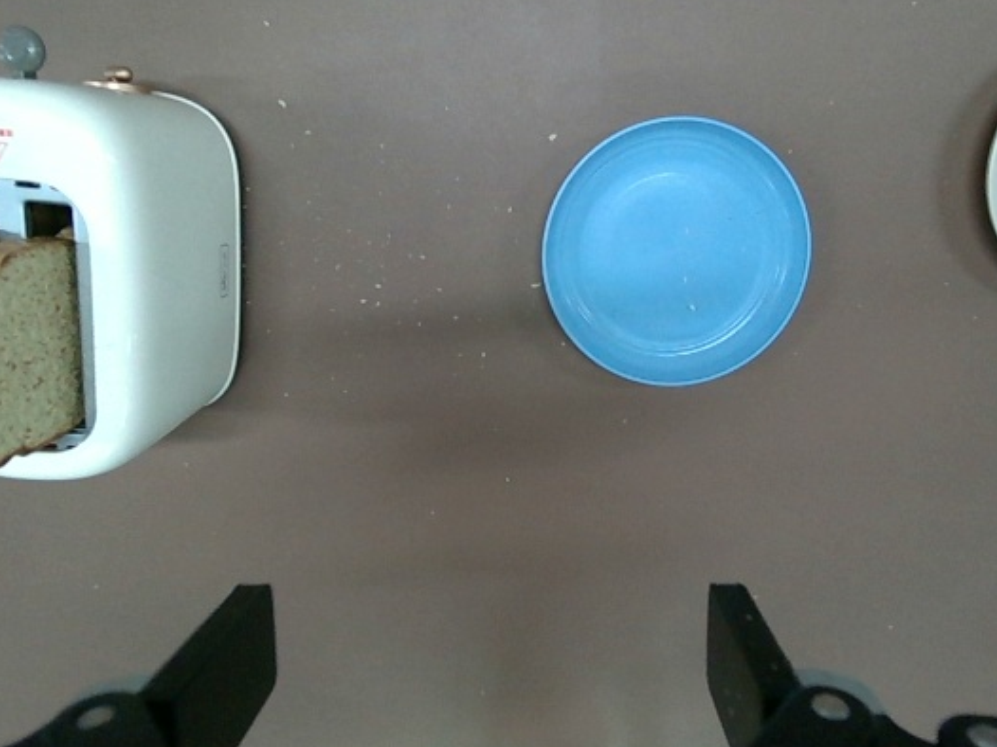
Are the gripper's fingertips right or left of the toaster from this viewpoint?
(A) left (B) right
Answer: B
in this photo, which way does the blue plate seen at (675, 237) have to slide to end up at the bread slice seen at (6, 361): right or left?
(A) left (B) right
Answer: A
The blue plate seen at (675, 237) won't move. To reach it, does the bread slice go up or down in the image?
(A) up (B) down
Answer: A
Using the toaster as the origin, is the bread slice up or down along the image's vertical axis?
(A) down (B) up
Answer: A
Advancing 10 inches: do the gripper fingertips pass the blue plate seen at (675, 237)?
(A) Yes (B) No
Answer: B
When the blue plate seen at (675, 237) is moved over to the bread slice, does it end up farther from the camera or closer to it?
(A) closer (B) farther
Answer: A
